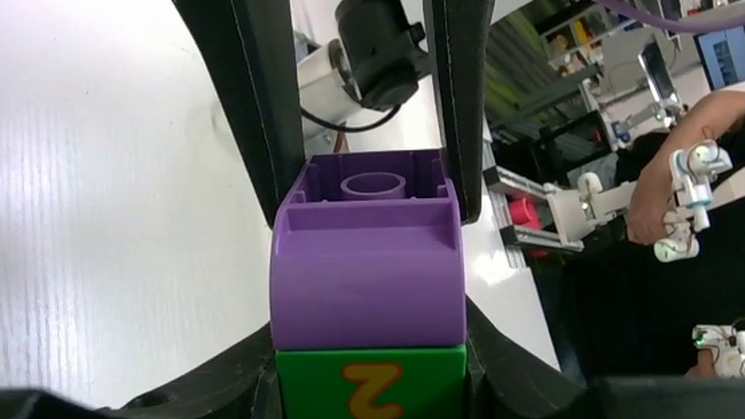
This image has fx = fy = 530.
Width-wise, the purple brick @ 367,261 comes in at 3.2 centimetres.
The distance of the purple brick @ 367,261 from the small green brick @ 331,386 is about 2.4 centimetres.
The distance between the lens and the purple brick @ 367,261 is 8.8 centimetres.
